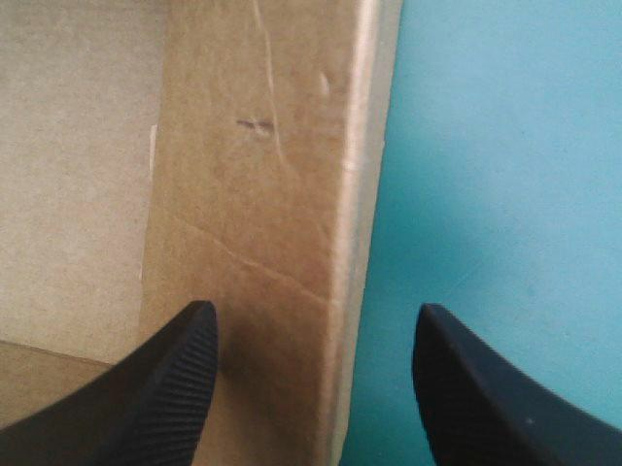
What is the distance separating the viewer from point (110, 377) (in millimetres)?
83

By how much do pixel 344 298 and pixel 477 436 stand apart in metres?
0.032

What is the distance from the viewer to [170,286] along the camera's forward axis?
0.166m

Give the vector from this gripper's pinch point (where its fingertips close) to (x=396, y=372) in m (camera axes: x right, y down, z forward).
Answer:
(0.035, 0.036, 0.080)

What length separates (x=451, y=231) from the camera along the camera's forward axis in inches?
7.52

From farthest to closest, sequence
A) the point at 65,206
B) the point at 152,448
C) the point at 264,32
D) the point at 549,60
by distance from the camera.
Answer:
1. the point at 65,206
2. the point at 549,60
3. the point at 264,32
4. the point at 152,448

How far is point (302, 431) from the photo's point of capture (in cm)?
10.0

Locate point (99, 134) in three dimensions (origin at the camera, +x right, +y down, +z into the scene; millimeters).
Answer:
(-93, -34, 215)

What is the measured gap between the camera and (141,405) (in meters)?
0.074

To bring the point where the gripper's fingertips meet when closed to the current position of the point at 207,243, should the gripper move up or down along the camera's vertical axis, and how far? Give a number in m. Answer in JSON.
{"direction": "up", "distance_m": 0.023}

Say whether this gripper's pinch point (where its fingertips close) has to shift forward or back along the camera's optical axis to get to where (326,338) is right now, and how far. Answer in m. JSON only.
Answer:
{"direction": "back", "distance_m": 0.028}

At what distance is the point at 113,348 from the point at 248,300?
0.140 metres

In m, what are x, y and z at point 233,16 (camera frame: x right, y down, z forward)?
(-0.019, -0.049, 0.122)

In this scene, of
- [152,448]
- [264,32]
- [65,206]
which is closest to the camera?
[152,448]

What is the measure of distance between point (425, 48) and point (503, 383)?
0.138 metres

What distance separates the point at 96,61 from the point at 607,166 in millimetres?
210

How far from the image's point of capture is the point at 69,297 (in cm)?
22.8

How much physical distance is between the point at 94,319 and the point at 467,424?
0.626 feet

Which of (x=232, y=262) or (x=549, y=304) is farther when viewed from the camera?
(x=549, y=304)

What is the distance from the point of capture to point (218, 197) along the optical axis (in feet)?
0.429

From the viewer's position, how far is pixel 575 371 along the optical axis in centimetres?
18.8

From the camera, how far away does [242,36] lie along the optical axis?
118 mm

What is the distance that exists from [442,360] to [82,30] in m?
0.200

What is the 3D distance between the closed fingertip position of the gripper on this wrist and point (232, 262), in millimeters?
28

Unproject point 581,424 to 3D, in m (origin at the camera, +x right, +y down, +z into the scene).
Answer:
(0.040, 0.031, 0.071)

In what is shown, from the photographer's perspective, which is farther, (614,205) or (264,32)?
(614,205)

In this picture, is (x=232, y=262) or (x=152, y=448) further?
(x=232, y=262)
